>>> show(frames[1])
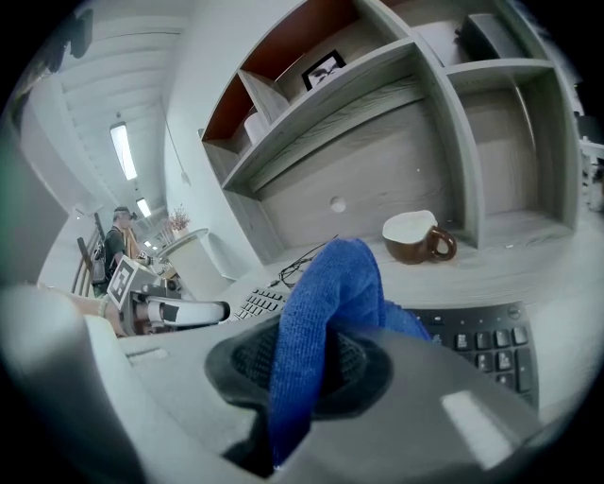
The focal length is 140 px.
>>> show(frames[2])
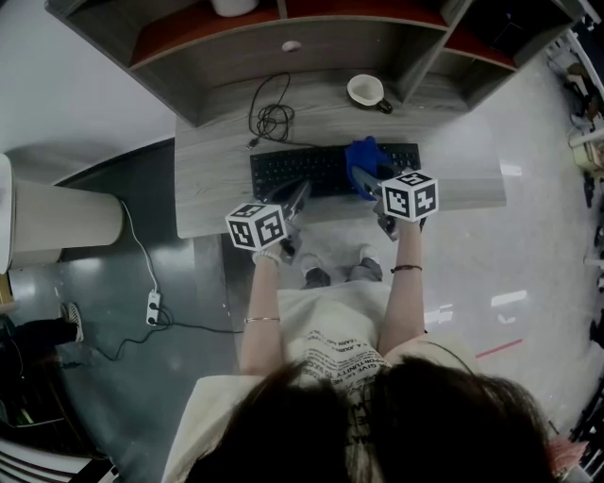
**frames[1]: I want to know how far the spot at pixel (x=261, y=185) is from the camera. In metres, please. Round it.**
Around 0.52 m

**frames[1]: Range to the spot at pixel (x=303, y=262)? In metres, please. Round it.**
Around 0.40 m

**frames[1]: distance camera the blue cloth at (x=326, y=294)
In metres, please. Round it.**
Around 0.08 m

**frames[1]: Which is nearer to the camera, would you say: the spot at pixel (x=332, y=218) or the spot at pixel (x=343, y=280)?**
The spot at pixel (x=343, y=280)

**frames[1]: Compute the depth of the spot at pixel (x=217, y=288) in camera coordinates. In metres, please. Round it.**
Around 1.08 m

